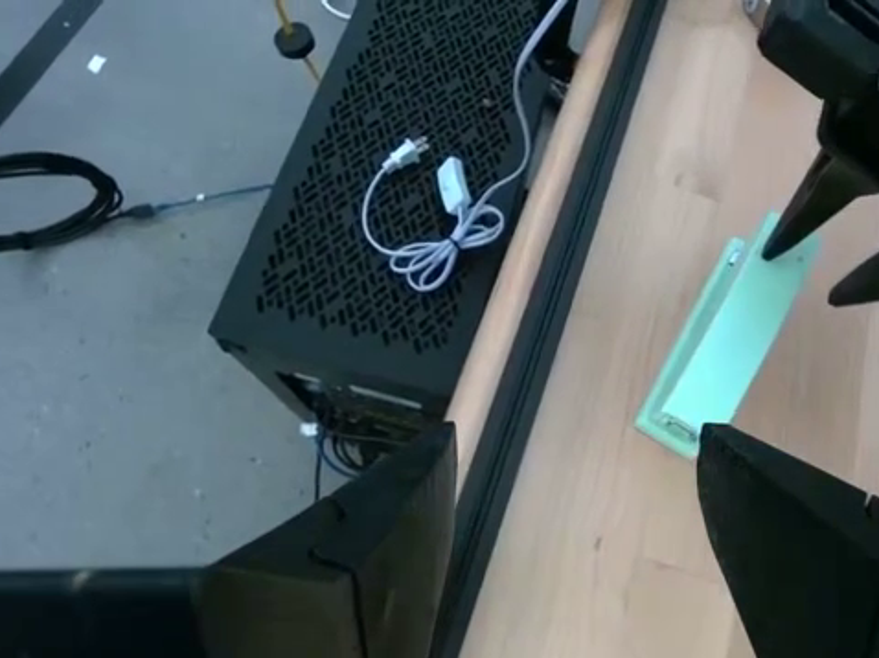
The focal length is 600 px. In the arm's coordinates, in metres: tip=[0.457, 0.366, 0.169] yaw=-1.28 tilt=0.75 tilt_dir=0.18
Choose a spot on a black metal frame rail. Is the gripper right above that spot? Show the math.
Black metal frame rail: at (558, 241)
Where the gripper would land: (506, 522)
Offset right in the picture ≈ 0.022 m
Offset up in the picture ≈ 0.129 m
Picture right, in the arm's axes = (cos(yaw), sin(yaw)) = (cos(-1.28), sin(-1.28)) = (0.287, -0.958)
Picture up, in the arm's axes = (-sin(yaw), cos(yaw)) = (0.958, 0.287)
Move = offset right · picture right + offset up · picture up = 0.022 · (0.287, -0.958) + 0.129 · (0.958, 0.287) = (0.130, 0.016) m
New position = tip + move = (0.457, 0.366) + (0.130, 0.016) = (0.587, 0.382) m
Distance to move = √(0.130² + 0.016²) = 0.131 m
Lined up (within 0.02 m)? 0.131 ≥ 0.02, so no
